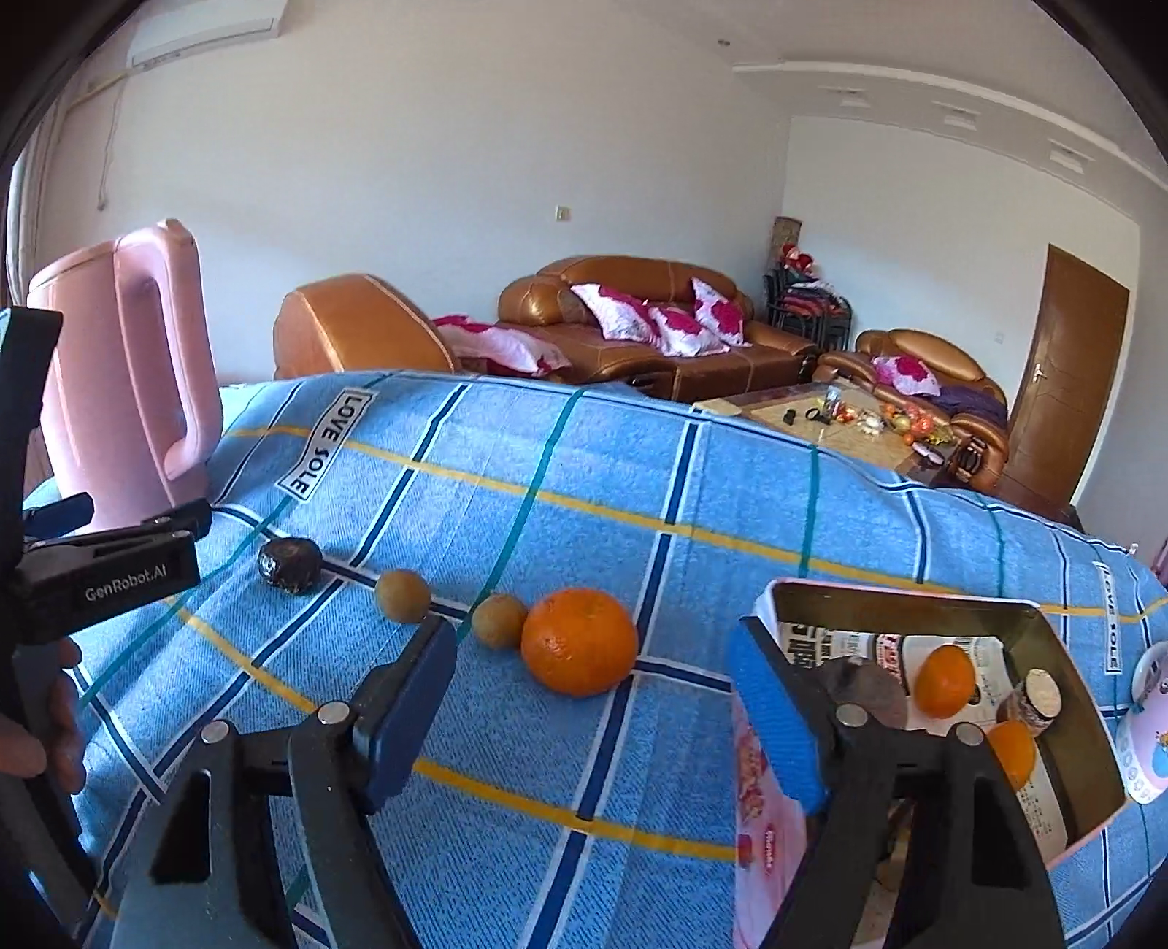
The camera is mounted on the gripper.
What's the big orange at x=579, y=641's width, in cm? 4.7 centimeters
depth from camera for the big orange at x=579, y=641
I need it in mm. 163 millimeters
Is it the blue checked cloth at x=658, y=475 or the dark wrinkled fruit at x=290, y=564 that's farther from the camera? the blue checked cloth
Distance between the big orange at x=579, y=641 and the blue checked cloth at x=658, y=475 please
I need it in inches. 4.6 inches
